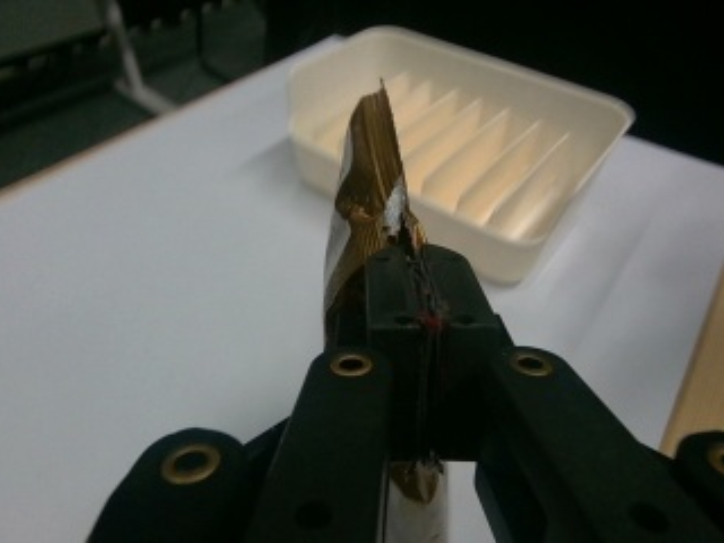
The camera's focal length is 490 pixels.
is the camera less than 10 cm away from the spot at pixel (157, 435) No.
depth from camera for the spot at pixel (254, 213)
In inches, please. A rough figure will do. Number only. 16
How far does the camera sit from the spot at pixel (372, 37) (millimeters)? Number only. 432
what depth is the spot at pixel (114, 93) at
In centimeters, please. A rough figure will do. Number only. 187
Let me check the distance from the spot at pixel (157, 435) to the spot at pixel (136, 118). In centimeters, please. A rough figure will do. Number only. 176
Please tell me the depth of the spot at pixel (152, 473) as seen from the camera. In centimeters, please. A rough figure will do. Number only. 6
